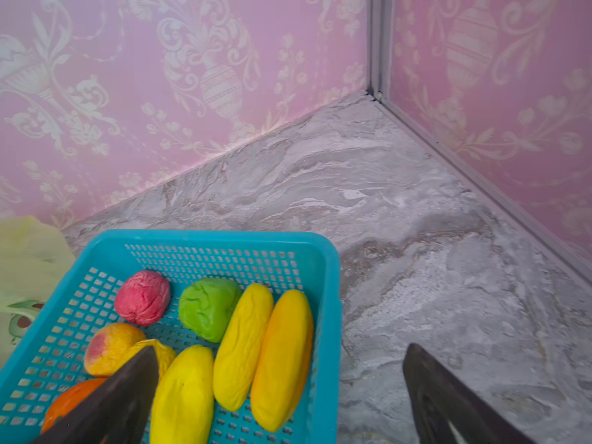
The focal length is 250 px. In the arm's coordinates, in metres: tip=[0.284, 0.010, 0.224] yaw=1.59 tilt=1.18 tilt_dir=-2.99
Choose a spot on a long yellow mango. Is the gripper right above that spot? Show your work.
Long yellow mango: at (287, 344)
Spot straight below the gripper: (321, 393)
Gap right in the picture ≈ -0.038 m
Gap up in the picture ≈ 0.046 m
Picture right, in the arm's axes = (cos(yaw), sin(yaw)) = (cos(1.59), sin(1.59)) = (-0.019, 1.000)
Picture up, in the arm's axes = (-sin(yaw), cos(yaw)) = (-1.000, -0.019)
Move = gap right · picture right + gap up · picture up = -0.038 · (-0.019, 1.000) + 0.046 · (-1.000, -0.019) = (-0.045, -0.039) m
Goal = tip + move = (0.284, 0.010) + (-0.045, -0.039) = (0.239, -0.029) m
Distance to move = √((-0.045)² + (-0.039)²) = 0.060 m
Lined up (within 0.02 m)? 0.060 ≥ 0.02, so no
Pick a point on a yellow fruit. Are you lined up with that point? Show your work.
Yellow fruit: at (240, 347)
Spot straight below the gripper: (321, 393)
Gap right in the picture ≈ -0.091 m
Gap up in the picture ≈ 0.048 m
Picture right, in the arm's axes = (cos(yaw), sin(yaw)) = (cos(1.59), sin(1.59)) = (-0.019, 1.000)
Picture up, in the arm's axes = (-sin(yaw), cos(yaw)) = (-1.000, -0.019)
Move = gap right · picture right + gap up · picture up = -0.091 · (-0.019, 1.000) + 0.048 · (-1.000, -0.019) = (-0.046, -0.092) m
Goal = tip + move = (0.284, 0.010) + (-0.046, -0.092) = (0.238, -0.082) m
Distance to move = √((-0.046)² + (-0.092)²) = 0.103 m
Lined up (within 0.02 m)? 0.103 ≥ 0.02, so no
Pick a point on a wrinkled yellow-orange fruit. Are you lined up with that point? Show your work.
Wrinkled yellow-orange fruit: at (119, 335)
Spot straight below the gripper: (321, 393)
Gap right in the picture ≈ -0.252 m
Gap up in the picture ≈ 0.071 m
Picture right, in the arm's axes = (cos(yaw), sin(yaw)) = (cos(1.59), sin(1.59)) = (-0.019, 1.000)
Picture up, in the arm's axes = (-sin(yaw), cos(yaw)) = (-1.000, -0.019)
Move = gap right · picture right + gap up · picture up = -0.252 · (-0.019, 1.000) + 0.071 · (-1.000, -0.019) = (-0.066, -0.253) m
Goal = tip + move = (0.284, 0.010) + (-0.066, -0.253) = (0.218, -0.243) m
Distance to move = √((-0.066)² + (-0.253)²) = 0.261 m
Lined up (within 0.02 m)? 0.261 ≥ 0.02, so no
